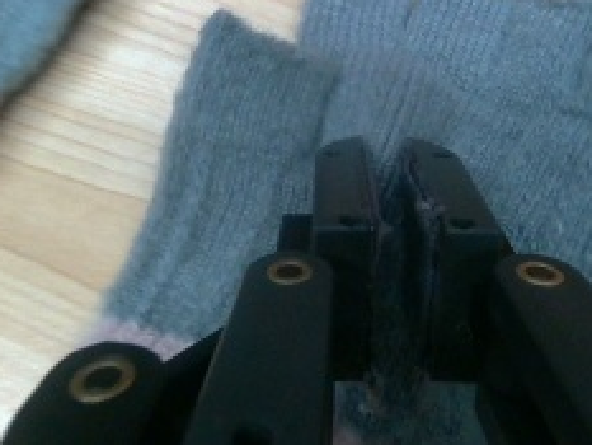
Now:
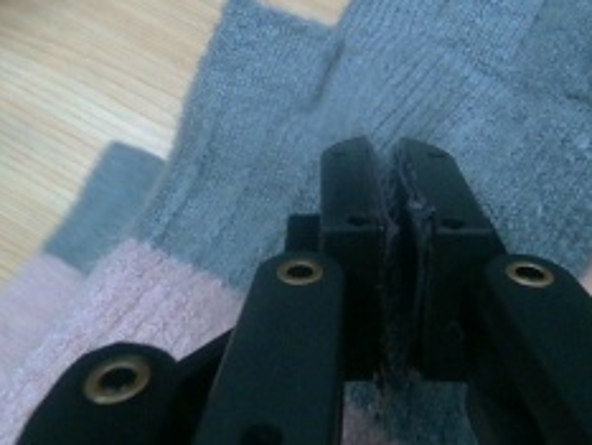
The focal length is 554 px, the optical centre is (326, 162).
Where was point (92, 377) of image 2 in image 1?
on the gripper
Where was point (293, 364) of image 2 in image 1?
on the gripper
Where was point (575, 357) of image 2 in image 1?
on the gripper
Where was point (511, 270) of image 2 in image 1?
on the gripper
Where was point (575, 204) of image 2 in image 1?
moved
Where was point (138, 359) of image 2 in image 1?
on the gripper
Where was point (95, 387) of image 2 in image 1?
on the gripper
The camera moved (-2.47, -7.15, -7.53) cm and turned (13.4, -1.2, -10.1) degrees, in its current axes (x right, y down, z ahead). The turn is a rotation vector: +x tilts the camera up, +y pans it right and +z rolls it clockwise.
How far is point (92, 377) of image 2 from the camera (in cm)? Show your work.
Same point in image 1: it moves with the camera, so can't triangulate
Depth ≈ 5.3 cm
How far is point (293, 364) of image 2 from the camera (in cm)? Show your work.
Same point in image 1: it moves with the camera, so can't triangulate
Depth ≈ 5.2 cm
